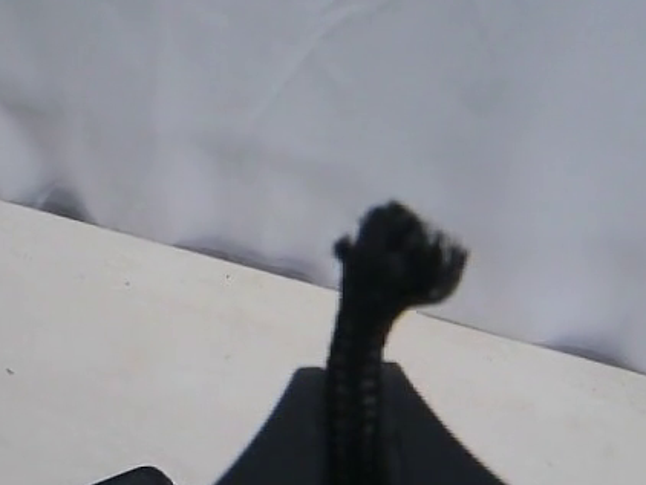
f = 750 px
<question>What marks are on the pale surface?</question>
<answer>The pale surface has a few small dark specks.</answer>
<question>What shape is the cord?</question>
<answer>Long and thin, with a bent tip</answer>
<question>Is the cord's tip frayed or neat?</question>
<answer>The tip of the cord is frayed.</answer>
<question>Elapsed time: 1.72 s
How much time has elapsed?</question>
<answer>The elapsed time is 1.72 s.</answer>
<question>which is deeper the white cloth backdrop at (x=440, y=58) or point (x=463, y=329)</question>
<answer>point (x=463, y=329)</answer>
